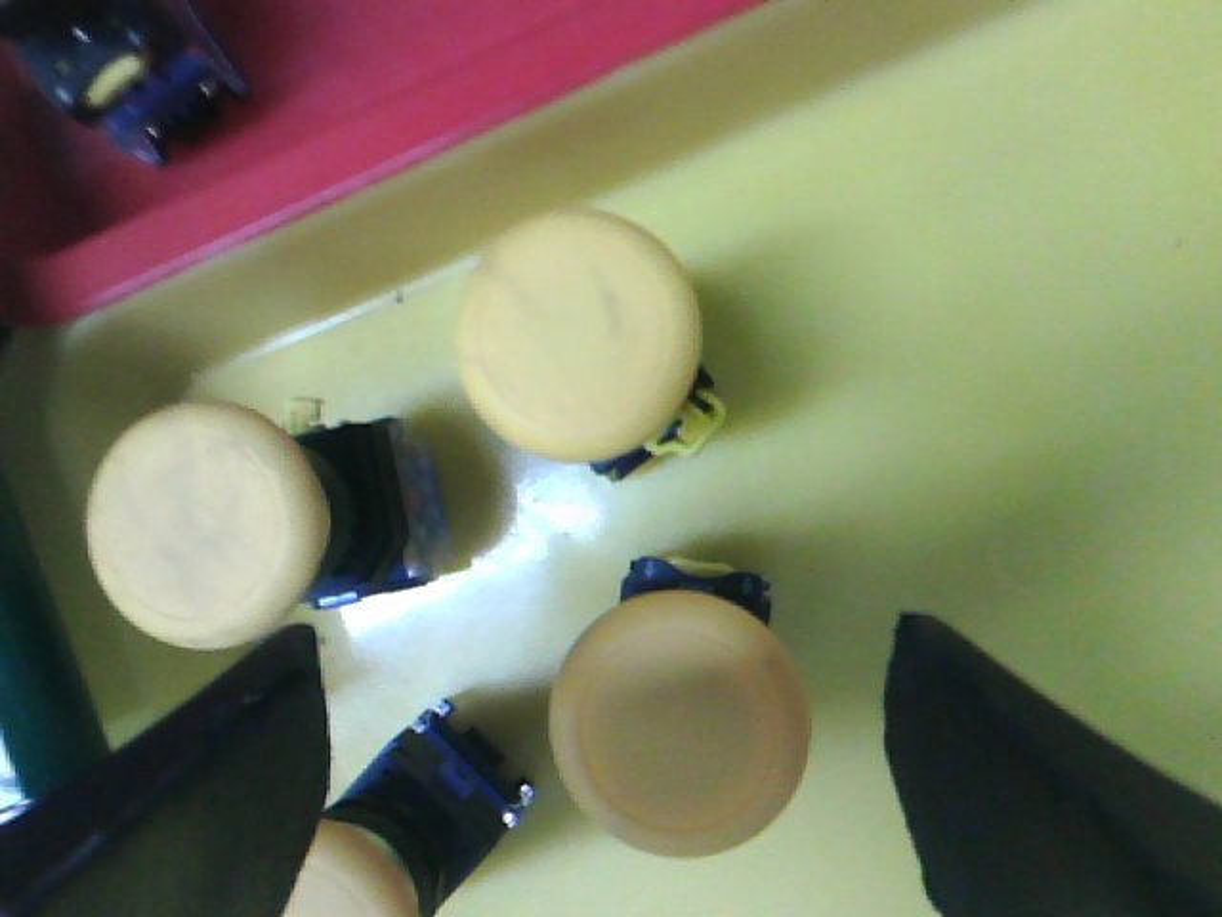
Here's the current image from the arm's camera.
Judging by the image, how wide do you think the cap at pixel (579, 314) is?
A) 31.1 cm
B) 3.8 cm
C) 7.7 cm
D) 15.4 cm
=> B)
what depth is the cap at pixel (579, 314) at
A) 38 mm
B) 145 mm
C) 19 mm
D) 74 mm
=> B)
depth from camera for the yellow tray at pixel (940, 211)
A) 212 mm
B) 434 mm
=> A)
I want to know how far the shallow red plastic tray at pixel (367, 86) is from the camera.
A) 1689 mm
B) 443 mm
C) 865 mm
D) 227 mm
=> D)
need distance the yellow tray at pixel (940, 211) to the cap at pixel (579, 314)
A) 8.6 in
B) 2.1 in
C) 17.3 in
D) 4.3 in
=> D)
